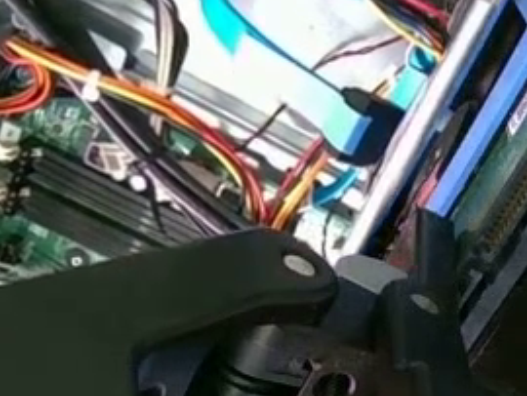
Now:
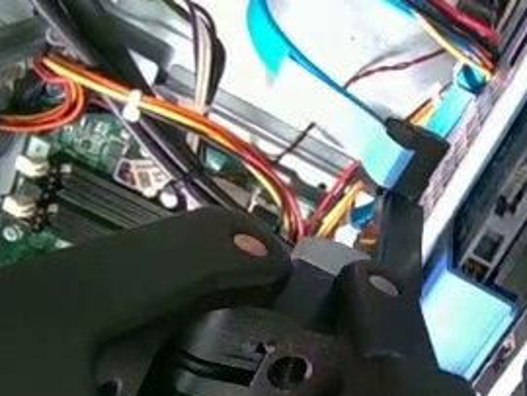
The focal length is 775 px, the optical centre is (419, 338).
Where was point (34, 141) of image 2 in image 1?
[5, 125]
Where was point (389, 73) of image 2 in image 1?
[354, 57]
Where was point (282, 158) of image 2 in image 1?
[249, 143]
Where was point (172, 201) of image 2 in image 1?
[141, 184]
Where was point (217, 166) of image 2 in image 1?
[186, 150]
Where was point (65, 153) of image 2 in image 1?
[36, 137]
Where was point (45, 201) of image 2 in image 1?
[17, 185]
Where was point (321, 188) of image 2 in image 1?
[287, 171]
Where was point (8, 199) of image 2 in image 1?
out of view
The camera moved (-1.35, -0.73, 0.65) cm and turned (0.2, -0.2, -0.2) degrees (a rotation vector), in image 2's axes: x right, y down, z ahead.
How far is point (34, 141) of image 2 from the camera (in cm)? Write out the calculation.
Same point in image 1: (5, 125)
Lens distortion: small
Corrected for the turn = (5, 125) rotated by (-0.2, 0.2, 0.2) degrees = (10, 127)
Disparity in x = 10 - 34 = -24 px
Pixels from centre = 10 - 419 = -409 px
Depth = (focal length · move right - pixels from centre · move ahead) / disparity = (775 · (-1.35) - (-409) · 0.65) / (-24) = (-1046.25 - (-265.85)) / (-24) = -780.4 / (-24) = 32.5 cm
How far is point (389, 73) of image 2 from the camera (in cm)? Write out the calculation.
Same point in image 1: (354, 57)
Lens distortion: small
Corrected for the turn = (354, 57) rotated by (-0.2, 0.2, 0.2) degrees = (358, 60)
Disparity in x = 358 - 389 = -31 px
Pixels from centre = 358 - 419 = -61 px
Depth = (focal length · move right - pixels from centre · move ahead) / disparity = (775 · (-1.35) - (-61) · 0.65) / (-31) = (-1046.25 - (-39.65)) / (-31) = -1006.6 / (-31) = 32.5 cm
